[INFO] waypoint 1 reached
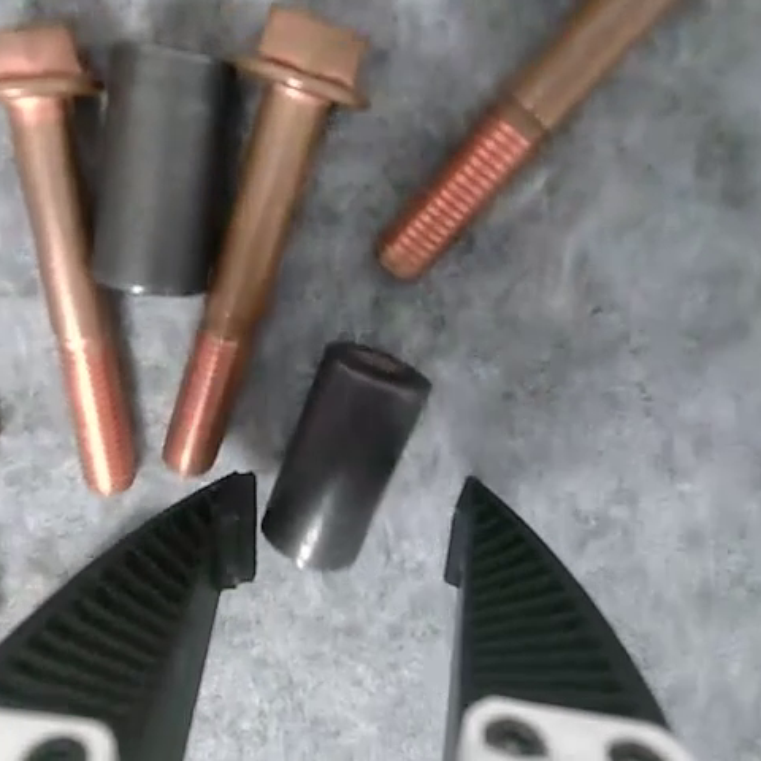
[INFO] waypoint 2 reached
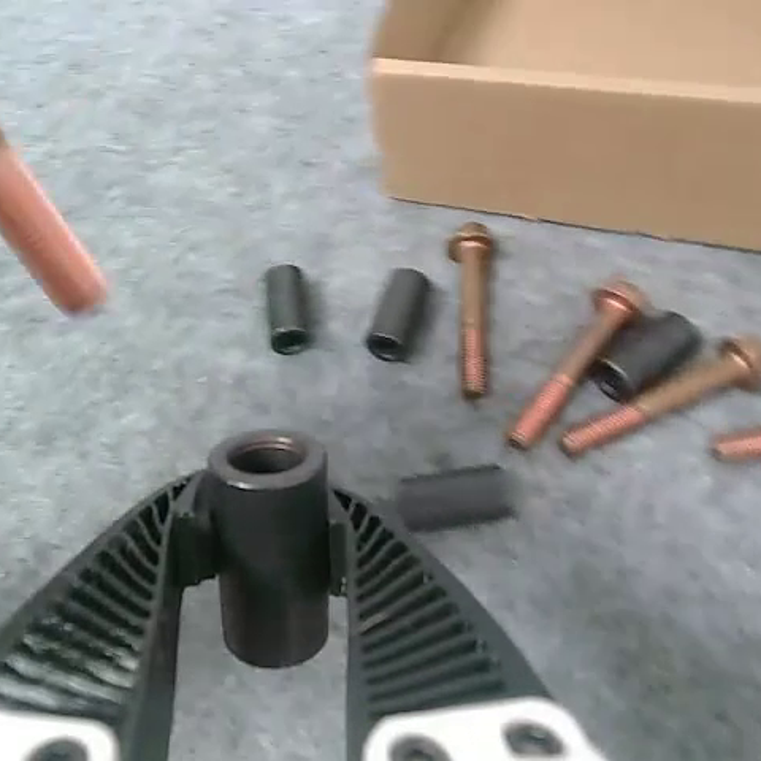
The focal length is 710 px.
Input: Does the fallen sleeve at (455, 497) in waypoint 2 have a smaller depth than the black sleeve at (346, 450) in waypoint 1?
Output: Nope
